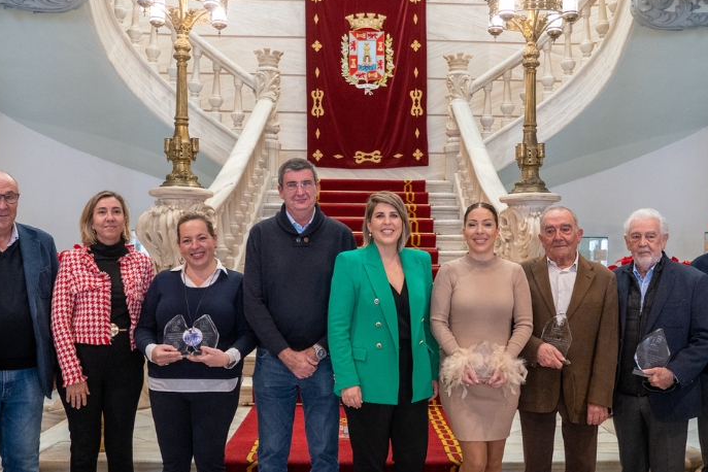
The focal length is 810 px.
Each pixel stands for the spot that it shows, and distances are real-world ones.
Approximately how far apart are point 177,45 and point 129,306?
279cm

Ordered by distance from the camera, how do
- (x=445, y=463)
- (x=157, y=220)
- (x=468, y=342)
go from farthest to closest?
(x=157, y=220)
(x=445, y=463)
(x=468, y=342)

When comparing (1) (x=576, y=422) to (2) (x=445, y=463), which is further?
(2) (x=445, y=463)

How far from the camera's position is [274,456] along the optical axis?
3262 mm

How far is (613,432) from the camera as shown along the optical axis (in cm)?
474

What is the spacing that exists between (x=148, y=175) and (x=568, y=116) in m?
4.82

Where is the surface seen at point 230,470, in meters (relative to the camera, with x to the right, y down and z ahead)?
(-0.61, 1.16, 3.98)

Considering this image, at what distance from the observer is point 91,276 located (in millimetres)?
3288

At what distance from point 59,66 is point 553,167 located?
5.09 m

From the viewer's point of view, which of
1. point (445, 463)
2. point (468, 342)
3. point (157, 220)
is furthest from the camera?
point (157, 220)

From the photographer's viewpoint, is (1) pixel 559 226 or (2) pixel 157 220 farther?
(2) pixel 157 220

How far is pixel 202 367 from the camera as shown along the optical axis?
3237mm

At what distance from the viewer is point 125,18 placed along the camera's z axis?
780 centimetres

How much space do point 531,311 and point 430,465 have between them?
1.20 m

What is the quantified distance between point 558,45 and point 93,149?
5.25m

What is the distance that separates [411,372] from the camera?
3.17 meters

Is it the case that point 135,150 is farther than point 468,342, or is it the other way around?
point 135,150

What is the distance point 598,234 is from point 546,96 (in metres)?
2.33

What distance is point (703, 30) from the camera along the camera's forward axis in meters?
6.67

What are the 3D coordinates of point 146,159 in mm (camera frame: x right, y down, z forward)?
(-2261, -833, 9020)

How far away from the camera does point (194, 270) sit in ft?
11.1

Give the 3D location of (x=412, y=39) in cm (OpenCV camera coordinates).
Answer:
(74, -244, 1017)

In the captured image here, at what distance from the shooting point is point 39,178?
8933 millimetres
